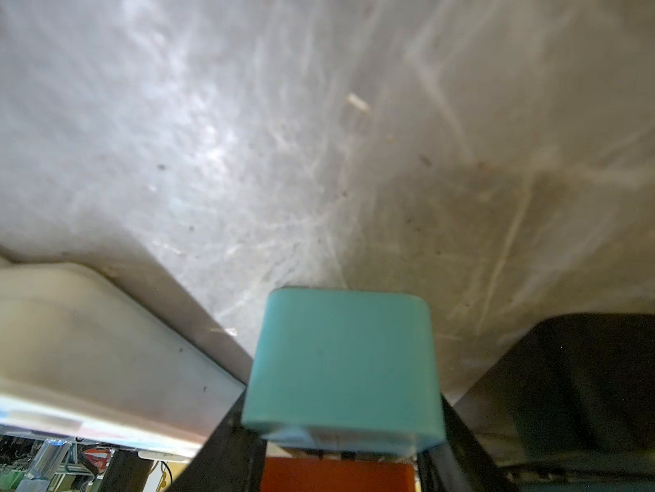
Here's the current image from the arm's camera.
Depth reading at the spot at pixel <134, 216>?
Around 5.7 cm.
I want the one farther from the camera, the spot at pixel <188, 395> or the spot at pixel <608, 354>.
The spot at pixel <188, 395> is the farther one.
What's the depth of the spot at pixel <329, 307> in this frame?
Approximately 7.0 cm.
